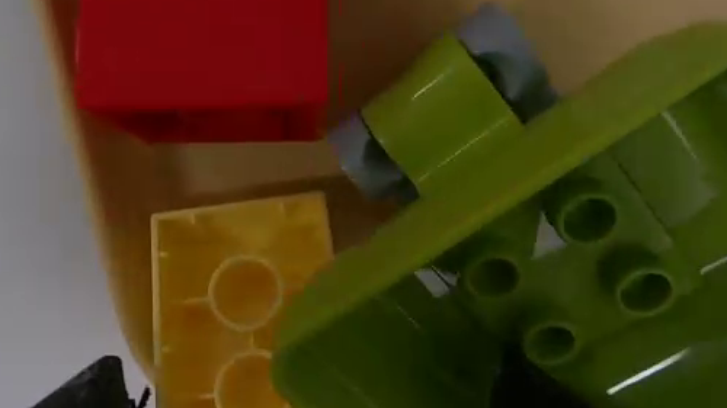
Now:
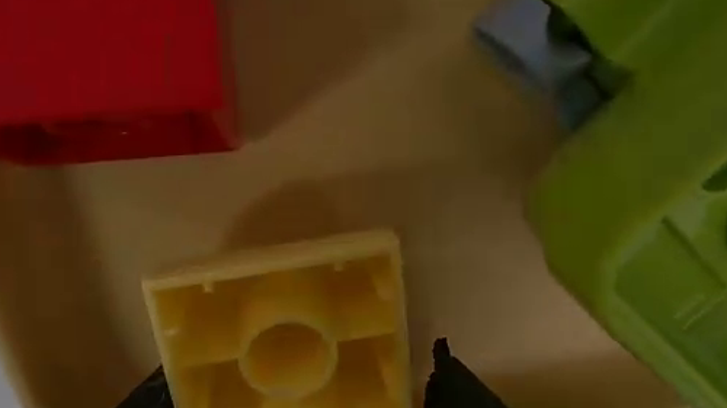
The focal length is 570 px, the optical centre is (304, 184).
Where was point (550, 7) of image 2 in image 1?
moved
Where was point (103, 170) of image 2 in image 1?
[207, 148]
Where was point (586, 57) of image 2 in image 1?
moved
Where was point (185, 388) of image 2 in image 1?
on the gripper
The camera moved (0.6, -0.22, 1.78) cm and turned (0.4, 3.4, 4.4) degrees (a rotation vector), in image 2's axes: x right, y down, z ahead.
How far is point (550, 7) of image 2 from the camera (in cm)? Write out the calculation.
Match in image 1: it moved, so can't triangulate
Depth ≈ 6.9 cm
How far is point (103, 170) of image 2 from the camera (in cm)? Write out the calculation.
Match in image 1: (207, 148)
Lens distortion: small
With the camera's turn undone = (207, 148) rotated by (-0.4, -3.4, -4.4) degrees = (170, 161)
Disparity in x = 170 - 103 = 67 px
Pixels from centre = 170 - 304 = -134 px
Depth = (focal length * move right - pixels from centre * move ahead) / disparity = (570 * 0.6 - (-134) * 1.78) / 67 = (342 - (-238.52)) / 67 = 580.52 / 67 = 8.7 cm
